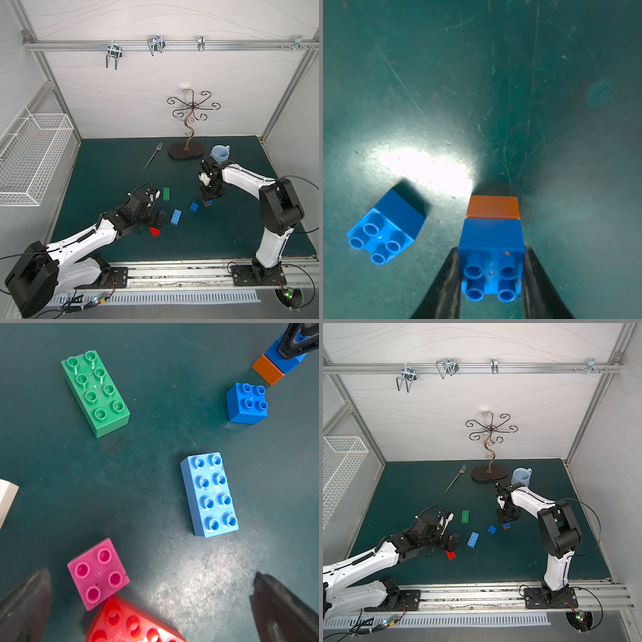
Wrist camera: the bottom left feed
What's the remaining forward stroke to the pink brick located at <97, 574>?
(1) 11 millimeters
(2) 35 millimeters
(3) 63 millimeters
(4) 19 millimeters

(2)

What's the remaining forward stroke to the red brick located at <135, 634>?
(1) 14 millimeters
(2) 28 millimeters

(1)

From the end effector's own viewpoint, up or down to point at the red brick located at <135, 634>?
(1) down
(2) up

(1)

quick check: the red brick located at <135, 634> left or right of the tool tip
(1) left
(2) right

(1)

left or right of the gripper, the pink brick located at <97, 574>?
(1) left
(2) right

(1)

